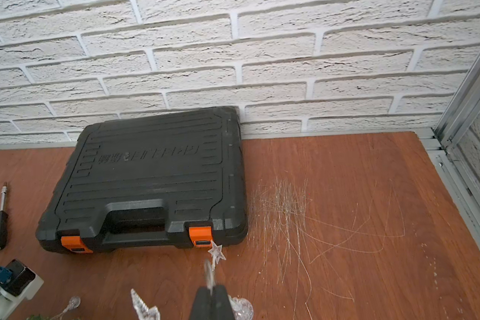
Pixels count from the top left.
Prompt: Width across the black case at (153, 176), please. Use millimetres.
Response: My estimate is 359 millimetres.

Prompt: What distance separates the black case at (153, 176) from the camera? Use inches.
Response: Estimated at 18.5 inches.

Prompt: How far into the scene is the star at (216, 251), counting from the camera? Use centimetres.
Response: 42.5 centimetres, roughly.

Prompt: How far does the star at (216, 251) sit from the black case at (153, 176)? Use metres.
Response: I get 0.167 metres.

